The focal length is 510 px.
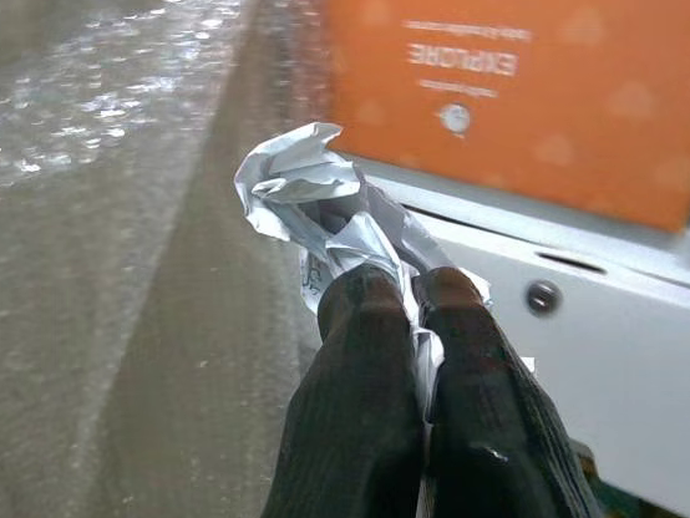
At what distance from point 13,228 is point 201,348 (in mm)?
118

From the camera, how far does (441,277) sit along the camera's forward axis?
0.291 ft

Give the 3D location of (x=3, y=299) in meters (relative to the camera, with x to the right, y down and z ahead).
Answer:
(-0.136, 0.016, 0.204)

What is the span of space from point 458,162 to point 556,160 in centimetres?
5.9

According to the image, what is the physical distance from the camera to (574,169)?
282 mm

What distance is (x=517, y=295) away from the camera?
1.016ft

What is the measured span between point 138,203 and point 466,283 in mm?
174

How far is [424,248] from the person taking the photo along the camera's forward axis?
0.10 m

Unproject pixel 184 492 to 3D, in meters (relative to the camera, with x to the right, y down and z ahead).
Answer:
(-0.099, 0.145, 0.314)

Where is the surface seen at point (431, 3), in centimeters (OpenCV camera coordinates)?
(4.9, -14.6, 28.6)

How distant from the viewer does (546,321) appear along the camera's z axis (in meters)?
0.31

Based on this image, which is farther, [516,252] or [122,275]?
[516,252]

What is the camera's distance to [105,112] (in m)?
0.20

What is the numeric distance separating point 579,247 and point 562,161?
5.5 cm

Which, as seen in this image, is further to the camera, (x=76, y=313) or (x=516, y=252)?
(x=516, y=252)

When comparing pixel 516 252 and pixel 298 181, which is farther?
pixel 516 252

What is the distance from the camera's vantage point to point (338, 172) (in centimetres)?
10.4

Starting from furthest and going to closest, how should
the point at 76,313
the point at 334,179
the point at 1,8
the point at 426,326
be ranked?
the point at 76,313 > the point at 1,8 > the point at 334,179 > the point at 426,326

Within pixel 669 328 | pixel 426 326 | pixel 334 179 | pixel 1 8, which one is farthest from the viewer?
pixel 669 328

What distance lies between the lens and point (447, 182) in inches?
13.05

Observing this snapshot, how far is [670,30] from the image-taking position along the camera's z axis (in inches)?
9.14

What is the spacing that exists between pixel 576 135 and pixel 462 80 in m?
0.07

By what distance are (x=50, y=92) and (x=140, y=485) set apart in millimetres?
213
